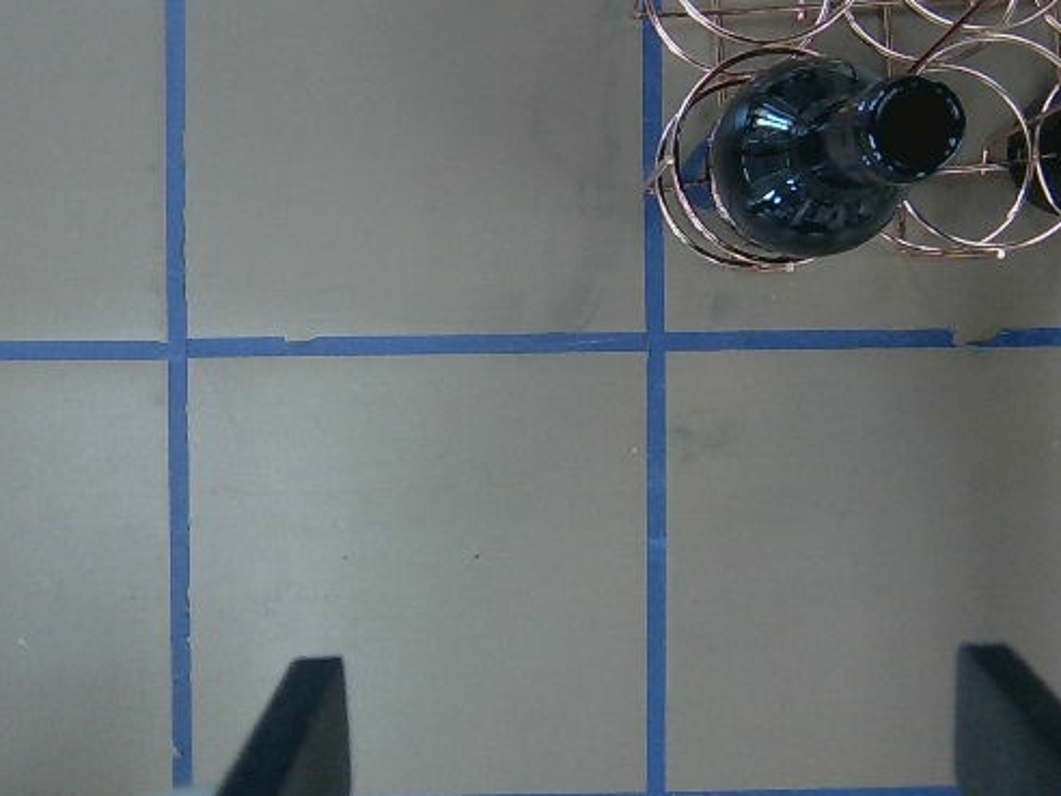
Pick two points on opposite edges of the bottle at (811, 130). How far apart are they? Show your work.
Actual size ≈ 6.6 cm
Edge pixels: (755, 78), (893, 208)
Size in the image = √((893 − 755)² + (208 − 78)²) = 190 px
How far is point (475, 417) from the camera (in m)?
0.51
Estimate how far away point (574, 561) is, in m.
0.52
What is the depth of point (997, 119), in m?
0.51
